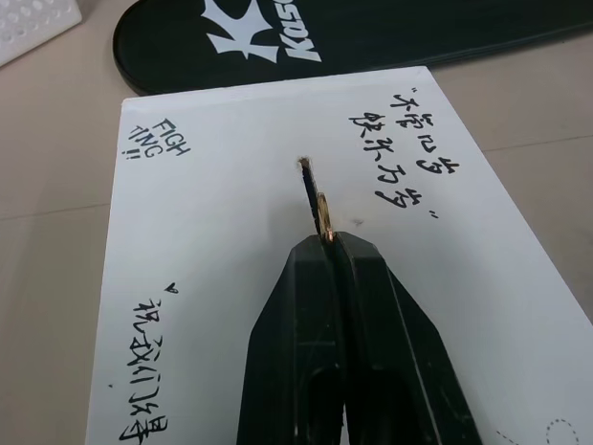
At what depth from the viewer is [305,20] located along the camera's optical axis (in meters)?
0.362

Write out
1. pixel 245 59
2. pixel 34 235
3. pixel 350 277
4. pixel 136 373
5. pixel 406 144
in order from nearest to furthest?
pixel 350 277 → pixel 136 373 → pixel 406 144 → pixel 34 235 → pixel 245 59

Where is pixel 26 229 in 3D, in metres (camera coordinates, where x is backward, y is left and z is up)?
(-0.255, 0.185, -0.005)

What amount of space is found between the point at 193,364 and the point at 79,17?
436 millimetres

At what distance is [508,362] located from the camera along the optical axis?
3.72 inches

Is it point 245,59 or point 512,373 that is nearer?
point 512,373

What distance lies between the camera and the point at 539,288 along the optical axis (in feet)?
0.360

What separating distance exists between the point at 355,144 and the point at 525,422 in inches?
3.81

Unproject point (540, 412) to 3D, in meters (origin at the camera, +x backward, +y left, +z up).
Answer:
(-0.089, -0.058, -0.045)

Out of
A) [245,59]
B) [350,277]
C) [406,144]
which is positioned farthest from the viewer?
[245,59]

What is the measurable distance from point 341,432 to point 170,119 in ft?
0.416

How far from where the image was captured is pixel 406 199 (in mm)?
125

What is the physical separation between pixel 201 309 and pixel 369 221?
0.058m

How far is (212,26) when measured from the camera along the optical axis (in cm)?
35.3

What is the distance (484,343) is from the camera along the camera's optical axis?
9.7 cm

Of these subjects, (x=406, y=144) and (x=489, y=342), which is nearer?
(x=489, y=342)

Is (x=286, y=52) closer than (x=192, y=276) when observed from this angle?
No

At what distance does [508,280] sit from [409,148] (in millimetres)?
57

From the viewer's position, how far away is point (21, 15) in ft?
1.153

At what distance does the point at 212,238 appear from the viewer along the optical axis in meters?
0.117

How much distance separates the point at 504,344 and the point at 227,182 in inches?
3.73

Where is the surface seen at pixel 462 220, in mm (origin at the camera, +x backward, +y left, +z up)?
(-120, -53, 1)

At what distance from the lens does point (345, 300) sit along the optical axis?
6.8cm
